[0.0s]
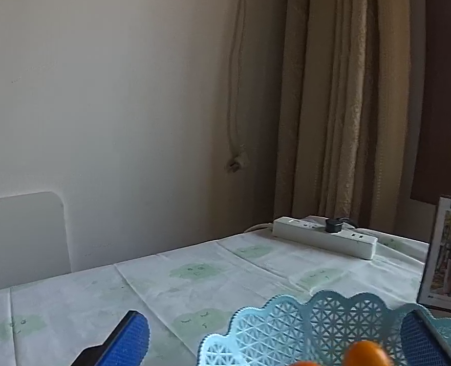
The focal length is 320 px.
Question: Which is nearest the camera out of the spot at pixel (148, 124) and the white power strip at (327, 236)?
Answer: The white power strip at (327, 236), it seems.

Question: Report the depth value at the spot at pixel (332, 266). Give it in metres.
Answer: Approximately 0.431m.

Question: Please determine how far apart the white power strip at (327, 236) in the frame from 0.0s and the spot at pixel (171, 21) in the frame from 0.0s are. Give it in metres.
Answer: Close to 0.622m.

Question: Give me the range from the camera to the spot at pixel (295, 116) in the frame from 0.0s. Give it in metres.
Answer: Close to 0.876m.

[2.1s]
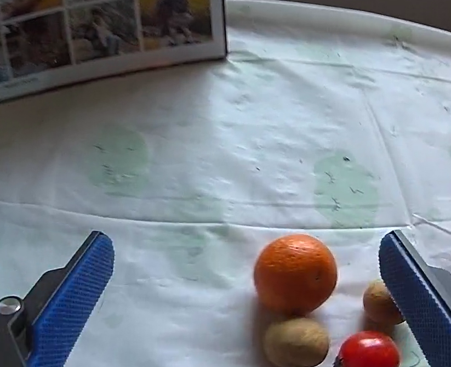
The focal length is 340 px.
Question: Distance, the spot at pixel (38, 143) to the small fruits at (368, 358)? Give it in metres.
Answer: 0.253m

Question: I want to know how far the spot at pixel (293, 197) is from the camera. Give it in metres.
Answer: Somewhere near 0.206m.

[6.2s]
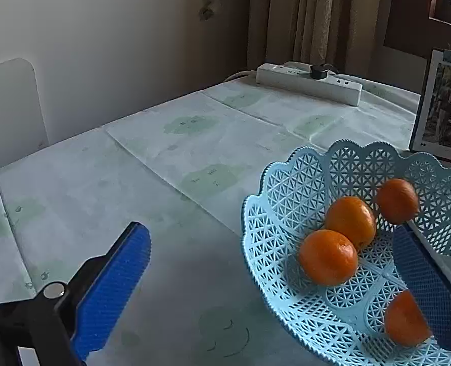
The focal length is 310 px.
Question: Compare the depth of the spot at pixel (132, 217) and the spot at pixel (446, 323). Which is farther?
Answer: Probably the spot at pixel (132, 217).

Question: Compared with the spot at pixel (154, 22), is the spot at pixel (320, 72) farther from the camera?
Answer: no

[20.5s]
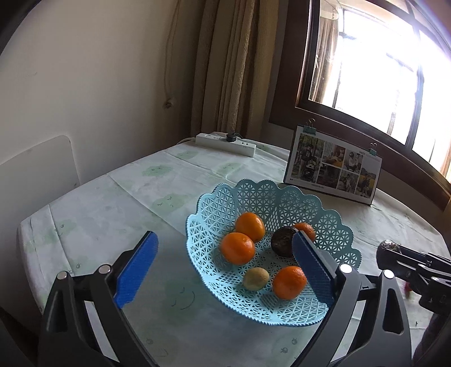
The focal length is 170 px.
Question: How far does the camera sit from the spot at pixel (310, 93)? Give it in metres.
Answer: About 0.776m from the camera.

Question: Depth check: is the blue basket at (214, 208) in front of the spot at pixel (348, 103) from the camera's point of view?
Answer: yes

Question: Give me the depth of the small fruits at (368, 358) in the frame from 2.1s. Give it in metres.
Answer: 0.120m, roughly.

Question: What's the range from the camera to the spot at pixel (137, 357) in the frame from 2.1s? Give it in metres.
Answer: 0.140m.

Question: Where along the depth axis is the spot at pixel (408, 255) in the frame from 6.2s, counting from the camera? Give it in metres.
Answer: Its depth is about 0.090m.

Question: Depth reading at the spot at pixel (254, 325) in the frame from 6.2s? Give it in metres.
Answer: I'd say 0.182m.

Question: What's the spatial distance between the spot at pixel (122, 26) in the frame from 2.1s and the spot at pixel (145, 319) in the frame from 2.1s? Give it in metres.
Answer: It's about 0.241m.

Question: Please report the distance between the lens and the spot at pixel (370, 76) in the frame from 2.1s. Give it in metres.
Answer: Close to 0.300m.

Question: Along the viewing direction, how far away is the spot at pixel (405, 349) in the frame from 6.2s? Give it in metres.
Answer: The spot at pixel (405, 349) in the frame from 6.2s sits about 0.148m away.

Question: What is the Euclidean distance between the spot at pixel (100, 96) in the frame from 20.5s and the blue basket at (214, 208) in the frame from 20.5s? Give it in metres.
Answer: Looks like 0.583m.

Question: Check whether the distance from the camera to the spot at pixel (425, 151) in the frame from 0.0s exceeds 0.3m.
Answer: yes

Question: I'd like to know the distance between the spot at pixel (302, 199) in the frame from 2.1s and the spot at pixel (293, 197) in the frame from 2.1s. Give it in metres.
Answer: I'd say 0.006m.

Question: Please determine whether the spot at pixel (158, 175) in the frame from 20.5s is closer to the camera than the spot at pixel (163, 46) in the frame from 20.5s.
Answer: yes

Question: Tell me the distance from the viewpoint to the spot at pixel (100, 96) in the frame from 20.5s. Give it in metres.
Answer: Around 0.437m.

